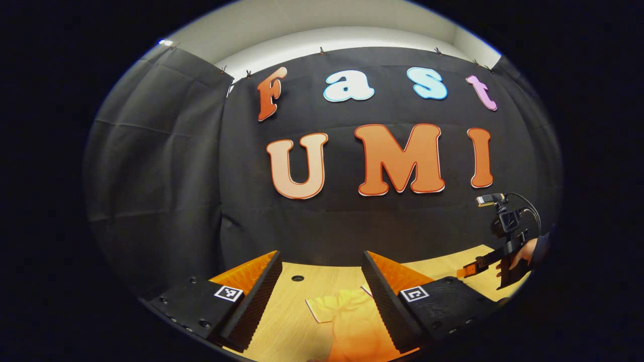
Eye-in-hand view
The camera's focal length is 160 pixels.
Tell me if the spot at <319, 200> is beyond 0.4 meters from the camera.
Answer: Yes
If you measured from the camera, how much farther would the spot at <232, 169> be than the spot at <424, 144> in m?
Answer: Roughly 0.198 meters
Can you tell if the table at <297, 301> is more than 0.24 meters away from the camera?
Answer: Yes
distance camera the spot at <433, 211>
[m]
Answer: Roughly 0.555 meters
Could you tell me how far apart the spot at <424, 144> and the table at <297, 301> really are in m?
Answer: Roughly 0.828 meters
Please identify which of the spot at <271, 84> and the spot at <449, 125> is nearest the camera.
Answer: The spot at <449, 125>
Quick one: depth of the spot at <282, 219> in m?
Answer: Roughly 0.715 meters
